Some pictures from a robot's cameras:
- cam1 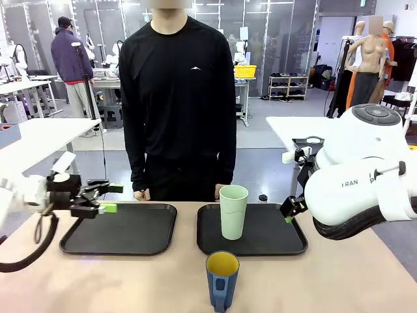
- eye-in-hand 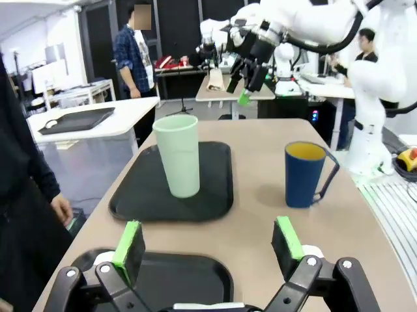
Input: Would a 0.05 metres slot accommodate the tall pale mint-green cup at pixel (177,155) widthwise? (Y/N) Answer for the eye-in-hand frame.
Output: N
